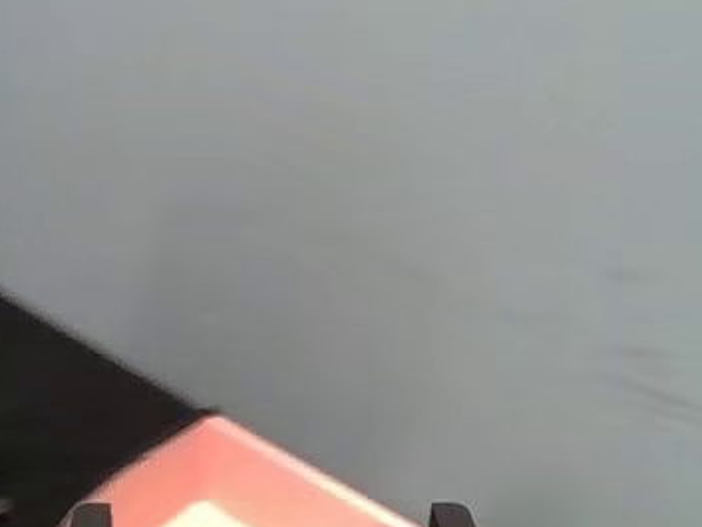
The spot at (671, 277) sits 42.6 cm from the camera.
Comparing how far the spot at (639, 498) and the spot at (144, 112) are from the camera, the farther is the spot at (144, 112).
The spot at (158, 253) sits 61.9 cm from the camera.
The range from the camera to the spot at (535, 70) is 43.0 cm.
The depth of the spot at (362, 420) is 55.8 cm.
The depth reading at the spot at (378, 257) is 51.3 cm.
